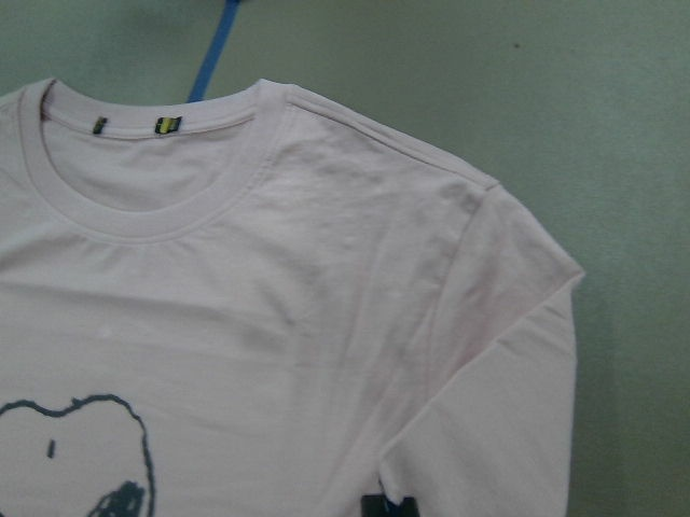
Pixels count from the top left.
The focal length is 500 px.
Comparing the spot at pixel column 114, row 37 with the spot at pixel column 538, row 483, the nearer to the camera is the spot at pixel column 538, row 483.
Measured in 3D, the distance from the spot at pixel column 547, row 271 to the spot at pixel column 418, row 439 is 4 inches.
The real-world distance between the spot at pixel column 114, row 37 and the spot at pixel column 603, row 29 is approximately 12 inches.
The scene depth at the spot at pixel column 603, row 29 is 11 inches.
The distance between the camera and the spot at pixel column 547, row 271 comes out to 10 inches.
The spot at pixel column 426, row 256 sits 10 inches from the camera.
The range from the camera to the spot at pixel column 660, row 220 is 9 inches.
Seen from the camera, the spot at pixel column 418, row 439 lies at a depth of 8 inches.
